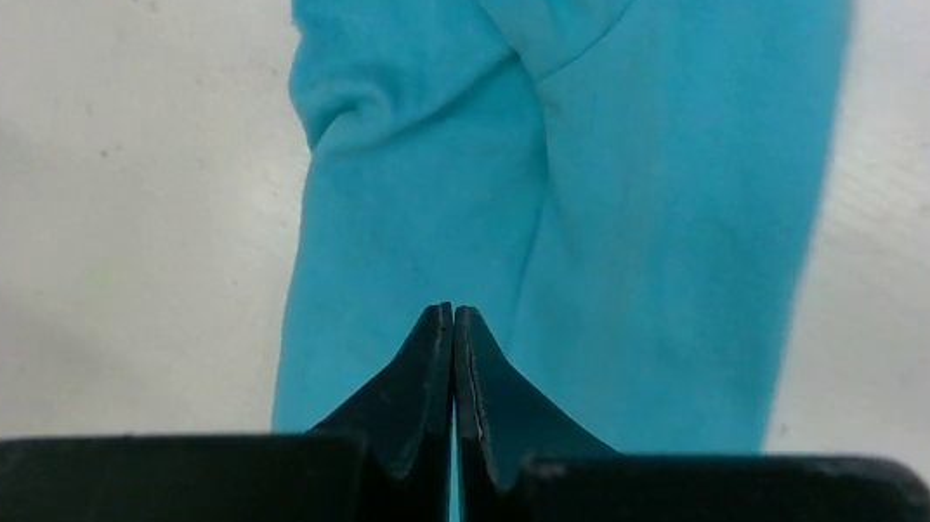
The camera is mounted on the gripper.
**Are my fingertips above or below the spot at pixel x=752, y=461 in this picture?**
above

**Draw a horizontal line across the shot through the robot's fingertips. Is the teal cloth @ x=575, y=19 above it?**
yes

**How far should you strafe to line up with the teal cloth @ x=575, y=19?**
34mm right

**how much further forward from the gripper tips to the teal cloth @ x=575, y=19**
~91mm

